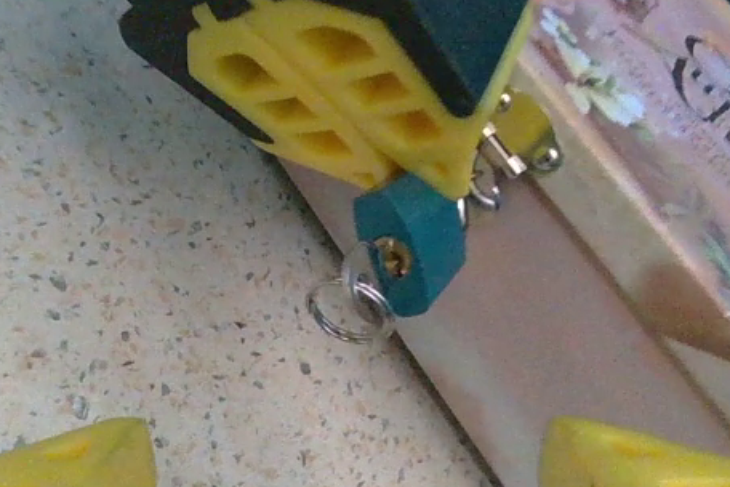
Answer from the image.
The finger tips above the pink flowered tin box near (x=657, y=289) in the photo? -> No
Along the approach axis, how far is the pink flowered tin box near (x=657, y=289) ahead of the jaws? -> Approx. 0.043 m
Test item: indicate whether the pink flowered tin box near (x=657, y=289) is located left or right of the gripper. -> Right
